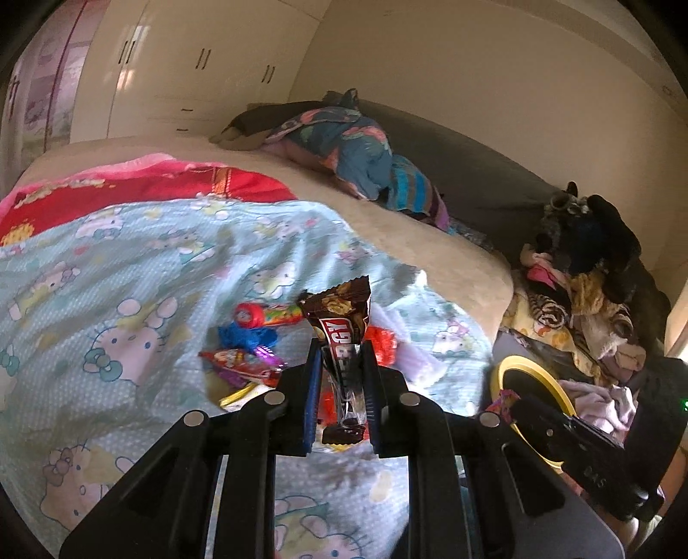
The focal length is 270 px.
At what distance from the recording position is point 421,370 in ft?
0.96

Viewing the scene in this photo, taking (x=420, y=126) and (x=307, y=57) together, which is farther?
(x=307, y=57)

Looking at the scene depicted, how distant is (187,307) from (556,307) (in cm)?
125.4

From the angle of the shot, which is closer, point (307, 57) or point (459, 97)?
point (459, 97)

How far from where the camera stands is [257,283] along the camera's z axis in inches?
14.41

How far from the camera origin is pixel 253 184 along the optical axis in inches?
25.52

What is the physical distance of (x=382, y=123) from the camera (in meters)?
1.78

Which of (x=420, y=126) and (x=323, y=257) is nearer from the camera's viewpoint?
(x=323, y=257)

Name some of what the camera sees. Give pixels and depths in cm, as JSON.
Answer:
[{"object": "brown chocolate-bar wrapper", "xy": [340, 309], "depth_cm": 12.3}, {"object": "yellow-rimmed bin", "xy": [533, 364], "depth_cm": 43.9}, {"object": "small purple wrapper", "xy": [504, 397], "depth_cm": 16.3}]

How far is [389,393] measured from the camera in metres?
0.09

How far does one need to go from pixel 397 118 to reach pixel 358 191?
1159 mm

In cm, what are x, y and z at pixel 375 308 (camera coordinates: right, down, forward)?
(4.9, 3.8, 38.6)

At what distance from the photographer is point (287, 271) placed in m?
0.42

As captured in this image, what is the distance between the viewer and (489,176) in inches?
55.82

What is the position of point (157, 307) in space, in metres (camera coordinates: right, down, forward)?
(-0.218, 0.029, 0.255)

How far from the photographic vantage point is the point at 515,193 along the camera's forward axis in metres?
1.33

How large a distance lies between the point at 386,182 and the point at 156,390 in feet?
3.96

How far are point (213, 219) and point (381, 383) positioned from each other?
0.48 meters
